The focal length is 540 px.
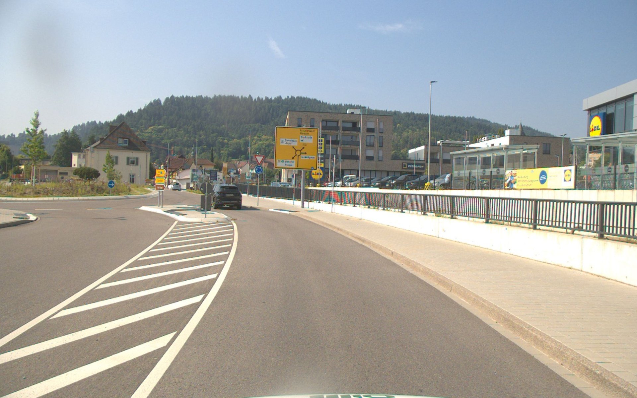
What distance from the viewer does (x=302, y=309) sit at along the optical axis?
7.13 m

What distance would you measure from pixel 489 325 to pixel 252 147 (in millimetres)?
34634

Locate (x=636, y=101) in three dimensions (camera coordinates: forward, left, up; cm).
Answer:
(3301, -1930, 555)

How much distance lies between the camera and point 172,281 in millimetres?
9139

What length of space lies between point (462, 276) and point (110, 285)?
19.5 ft

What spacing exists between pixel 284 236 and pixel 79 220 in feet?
40.8

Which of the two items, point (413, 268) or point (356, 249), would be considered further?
point (356, 249)

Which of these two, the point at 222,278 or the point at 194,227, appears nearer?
the point at 222,278

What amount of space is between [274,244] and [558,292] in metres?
9.50

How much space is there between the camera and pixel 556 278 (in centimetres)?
935

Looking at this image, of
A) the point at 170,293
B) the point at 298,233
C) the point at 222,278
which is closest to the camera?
the point at 170,293

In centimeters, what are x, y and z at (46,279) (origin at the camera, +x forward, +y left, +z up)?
(923, 477, -137)

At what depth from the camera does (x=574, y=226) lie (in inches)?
447

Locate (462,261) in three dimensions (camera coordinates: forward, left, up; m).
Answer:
(11.44, -2.96, -1.35)

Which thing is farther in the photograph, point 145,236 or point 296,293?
point 145,236

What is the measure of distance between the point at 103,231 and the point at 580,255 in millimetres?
16635

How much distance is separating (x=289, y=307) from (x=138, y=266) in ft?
16.2

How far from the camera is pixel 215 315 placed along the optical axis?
6.70 meters

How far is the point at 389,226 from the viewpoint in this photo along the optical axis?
22135 mm

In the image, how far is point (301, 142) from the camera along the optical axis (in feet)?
126

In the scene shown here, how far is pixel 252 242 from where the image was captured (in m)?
16.4

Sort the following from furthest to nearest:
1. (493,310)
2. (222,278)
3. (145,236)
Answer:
(145,236) > (222,278) > (493,310)

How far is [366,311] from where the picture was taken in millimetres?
7021
